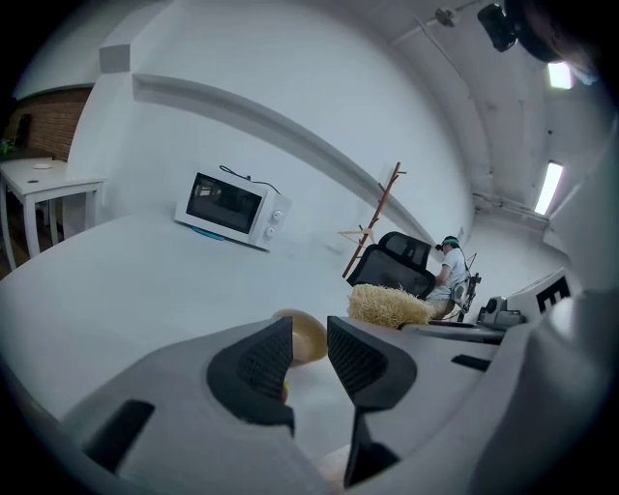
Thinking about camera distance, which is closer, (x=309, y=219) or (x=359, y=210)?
(x=309, y=219)

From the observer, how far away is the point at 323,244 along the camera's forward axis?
1273 millimetres

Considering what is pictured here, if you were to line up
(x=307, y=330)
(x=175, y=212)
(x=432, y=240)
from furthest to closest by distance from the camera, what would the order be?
(x=432, y=240), (x=175, y=212), (x=307, y=330)

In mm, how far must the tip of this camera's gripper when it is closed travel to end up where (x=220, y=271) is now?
357

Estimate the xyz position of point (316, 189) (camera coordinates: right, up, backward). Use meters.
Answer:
(0.052, 0.442, -1.086)

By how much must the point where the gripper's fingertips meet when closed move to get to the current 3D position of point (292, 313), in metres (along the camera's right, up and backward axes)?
(-0.043, -0.082, -0.169)

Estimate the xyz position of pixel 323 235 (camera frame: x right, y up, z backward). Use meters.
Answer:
(0.116, 0.099, -1.243)

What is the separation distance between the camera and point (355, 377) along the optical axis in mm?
69

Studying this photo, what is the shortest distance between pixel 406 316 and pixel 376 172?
1.25m

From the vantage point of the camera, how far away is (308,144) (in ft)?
3.09

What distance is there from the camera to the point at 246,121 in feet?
2.46

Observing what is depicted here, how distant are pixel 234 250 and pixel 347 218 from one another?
1.02 metres

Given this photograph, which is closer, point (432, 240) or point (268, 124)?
point (268, 124)

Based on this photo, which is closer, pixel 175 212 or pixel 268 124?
pixel 175 212

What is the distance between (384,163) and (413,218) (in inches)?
29.62

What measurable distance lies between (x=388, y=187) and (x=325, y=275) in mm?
943

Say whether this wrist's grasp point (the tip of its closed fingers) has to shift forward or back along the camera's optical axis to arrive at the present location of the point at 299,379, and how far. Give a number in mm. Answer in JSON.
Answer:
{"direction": "forward", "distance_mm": 78}

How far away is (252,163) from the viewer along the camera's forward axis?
87.1cm

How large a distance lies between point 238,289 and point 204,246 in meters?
0.23

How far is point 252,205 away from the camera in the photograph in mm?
535

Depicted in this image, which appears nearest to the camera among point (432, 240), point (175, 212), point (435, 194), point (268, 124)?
point (175, 212)

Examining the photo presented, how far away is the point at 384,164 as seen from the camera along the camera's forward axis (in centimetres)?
106.8

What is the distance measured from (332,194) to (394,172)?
22.81 inches

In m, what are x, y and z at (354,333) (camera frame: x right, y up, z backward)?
(0.027, -0.053, -0.079)

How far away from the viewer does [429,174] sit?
4.297ft

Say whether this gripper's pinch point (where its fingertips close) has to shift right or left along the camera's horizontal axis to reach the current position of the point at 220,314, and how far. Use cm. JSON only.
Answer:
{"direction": "left", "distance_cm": 18.1}

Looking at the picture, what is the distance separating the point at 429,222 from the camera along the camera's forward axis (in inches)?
61.85
